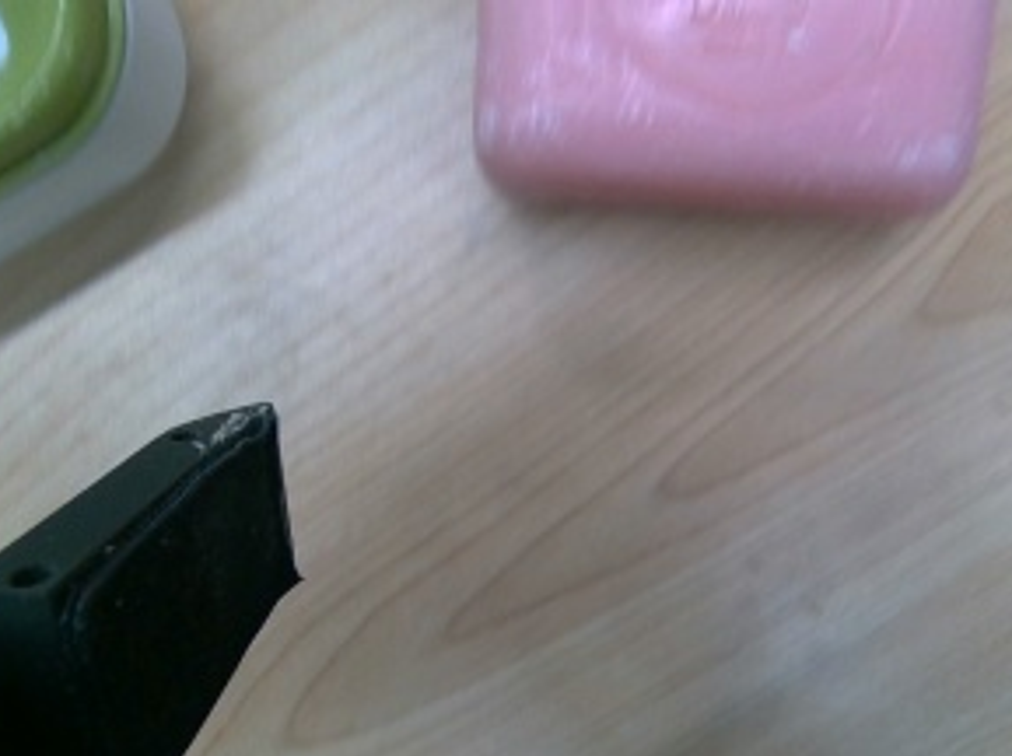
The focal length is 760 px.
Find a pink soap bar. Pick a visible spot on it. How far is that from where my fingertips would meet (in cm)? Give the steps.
Where the fingertips would meet: at (645, 434), depth ~ 11.2 cm
Pink soap bar: at (695, 103), depth ~ 11.0 cm
Ahead = object depth - fingertip depth = 11.0 - 11.2 = -0.2 cm
Right of the fingertips ~ 0.7 cm
Down from the fingertips ~ -4.8 cm
Total distance = sqrt(ahead**2 + right**2 + down**2) = sqrt((-0.2)**2 + 0.7**2 + (-4.8)**2) = 4.9 cm
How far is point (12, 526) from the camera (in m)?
0.145
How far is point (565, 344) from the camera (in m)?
0.142
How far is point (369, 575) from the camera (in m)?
0.147
